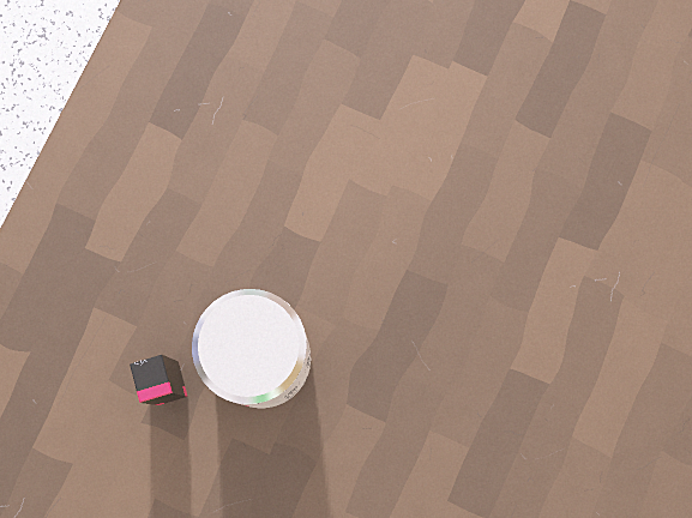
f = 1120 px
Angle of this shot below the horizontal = 81°
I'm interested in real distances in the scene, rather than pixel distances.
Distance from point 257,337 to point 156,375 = 8.2 centimeters
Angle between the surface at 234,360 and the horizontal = 0°
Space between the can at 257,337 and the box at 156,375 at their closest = 2.2 centimeters
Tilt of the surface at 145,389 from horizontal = 0°
